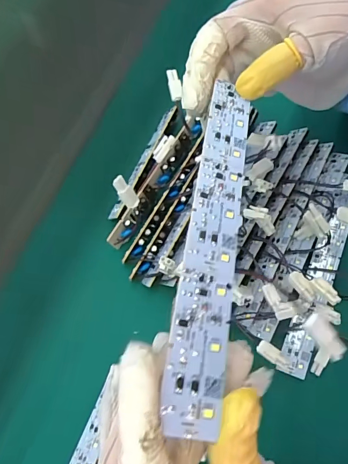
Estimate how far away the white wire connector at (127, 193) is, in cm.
28.7
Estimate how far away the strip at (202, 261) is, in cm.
17.9
